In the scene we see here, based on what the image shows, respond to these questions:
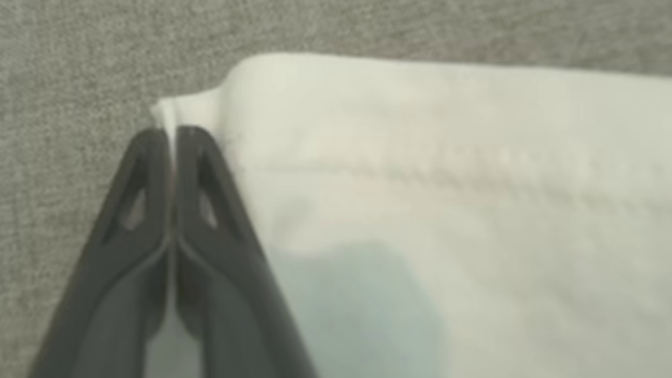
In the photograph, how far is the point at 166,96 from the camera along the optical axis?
99 millimetres

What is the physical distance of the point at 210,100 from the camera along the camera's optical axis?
99 millimetres

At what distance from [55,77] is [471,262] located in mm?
69

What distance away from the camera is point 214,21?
0.336 feet

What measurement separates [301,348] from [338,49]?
0.050m

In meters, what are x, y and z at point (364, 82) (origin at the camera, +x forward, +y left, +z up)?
(0.101, -0.004, 0.016)

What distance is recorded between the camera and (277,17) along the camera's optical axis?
0.103 m

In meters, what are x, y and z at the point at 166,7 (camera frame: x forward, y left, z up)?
(0.103, 0.028, 0.031)

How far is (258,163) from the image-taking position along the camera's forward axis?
9.6 cm

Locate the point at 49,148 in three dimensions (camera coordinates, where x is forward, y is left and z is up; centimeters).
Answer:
(9.6, 4.5, 0.6)

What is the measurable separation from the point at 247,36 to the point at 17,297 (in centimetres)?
5.5

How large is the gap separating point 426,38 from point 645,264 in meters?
0.041

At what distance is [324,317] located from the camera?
9.0cm

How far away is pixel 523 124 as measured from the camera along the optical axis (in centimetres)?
9.9

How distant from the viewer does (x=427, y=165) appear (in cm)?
9.7

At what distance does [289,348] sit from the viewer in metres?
0.069

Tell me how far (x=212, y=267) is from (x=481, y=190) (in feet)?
0.130

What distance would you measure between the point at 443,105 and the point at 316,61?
20 millimetres
